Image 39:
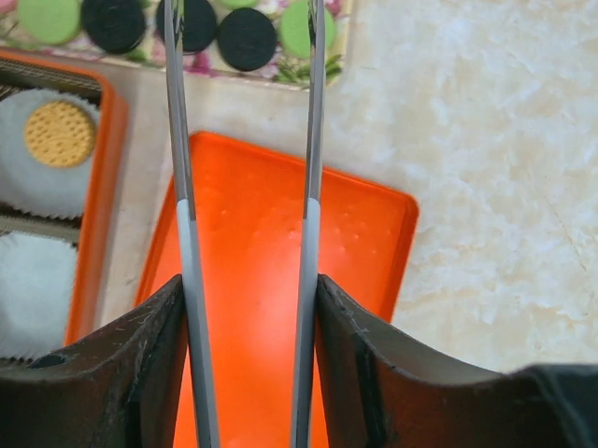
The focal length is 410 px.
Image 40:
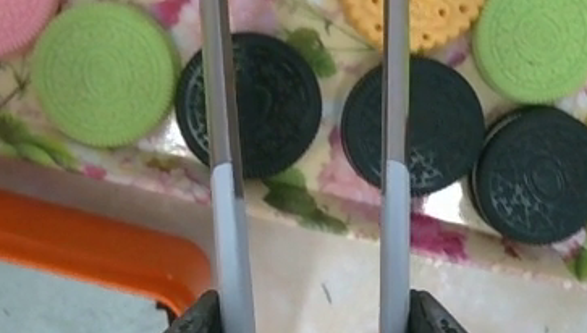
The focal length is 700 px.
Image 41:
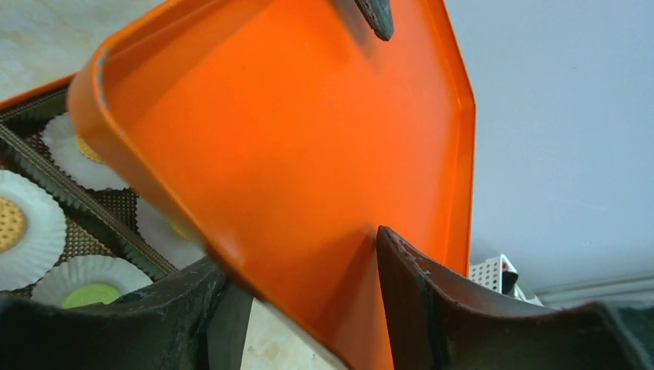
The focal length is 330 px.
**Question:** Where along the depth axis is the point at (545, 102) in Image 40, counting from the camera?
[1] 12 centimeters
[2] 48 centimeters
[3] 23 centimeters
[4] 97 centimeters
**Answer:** 3

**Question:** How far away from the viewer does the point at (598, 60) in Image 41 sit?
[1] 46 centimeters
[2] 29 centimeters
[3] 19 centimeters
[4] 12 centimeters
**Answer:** 1

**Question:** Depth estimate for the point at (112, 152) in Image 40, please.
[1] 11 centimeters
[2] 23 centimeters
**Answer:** 2

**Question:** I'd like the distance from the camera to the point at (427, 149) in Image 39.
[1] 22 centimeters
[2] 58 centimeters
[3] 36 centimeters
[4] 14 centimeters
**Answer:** 3

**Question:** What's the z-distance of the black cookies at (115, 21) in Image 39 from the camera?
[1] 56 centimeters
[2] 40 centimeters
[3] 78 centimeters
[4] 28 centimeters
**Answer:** 4

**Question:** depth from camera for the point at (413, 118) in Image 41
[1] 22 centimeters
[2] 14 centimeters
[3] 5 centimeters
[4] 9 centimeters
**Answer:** 1

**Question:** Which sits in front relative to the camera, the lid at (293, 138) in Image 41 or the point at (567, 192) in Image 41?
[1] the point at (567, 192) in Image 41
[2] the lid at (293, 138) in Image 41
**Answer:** 2

